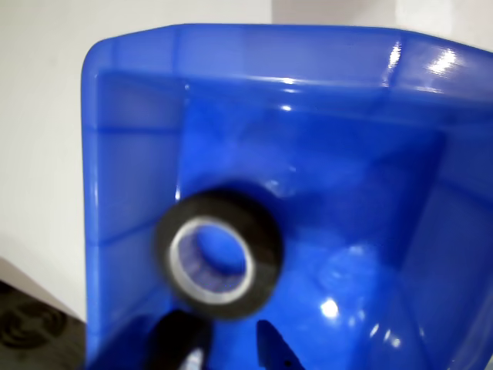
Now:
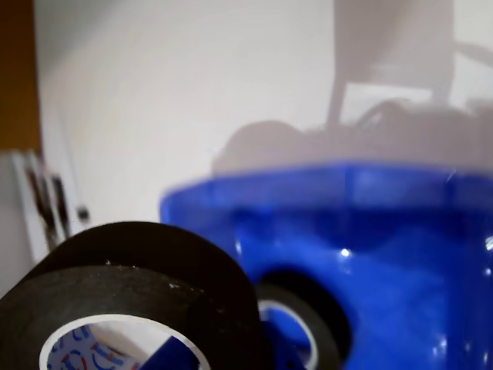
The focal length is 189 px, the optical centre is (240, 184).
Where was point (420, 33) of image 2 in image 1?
out of view
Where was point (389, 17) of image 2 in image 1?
out of view
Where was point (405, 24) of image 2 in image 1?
out of view
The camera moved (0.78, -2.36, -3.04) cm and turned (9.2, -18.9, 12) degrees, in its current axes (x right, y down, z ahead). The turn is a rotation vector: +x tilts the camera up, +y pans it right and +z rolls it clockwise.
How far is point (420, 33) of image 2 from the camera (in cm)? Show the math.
Same point in image 1: out of view, so can't triangulate
Depth by eye ≈ 9.9 cm
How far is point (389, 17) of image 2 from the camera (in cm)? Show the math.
Same point in image 1: out of view, so can't triangulate
Depth by eye ≈ 10.5 cm
